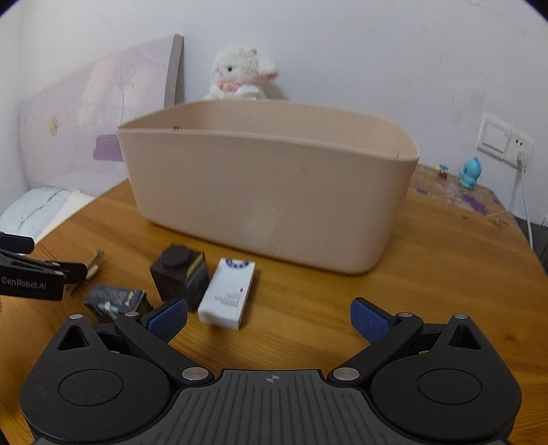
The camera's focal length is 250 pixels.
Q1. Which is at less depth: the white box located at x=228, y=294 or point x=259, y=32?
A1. The white box located at x=228, y=294

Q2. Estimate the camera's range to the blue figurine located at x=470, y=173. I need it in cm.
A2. 43.1 cm

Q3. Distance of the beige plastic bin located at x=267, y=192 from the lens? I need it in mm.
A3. 187 mm

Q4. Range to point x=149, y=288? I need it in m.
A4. 0.210 m

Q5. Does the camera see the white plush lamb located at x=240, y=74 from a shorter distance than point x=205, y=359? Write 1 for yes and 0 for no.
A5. 0

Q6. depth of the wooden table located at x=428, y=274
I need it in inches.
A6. 9.3 in

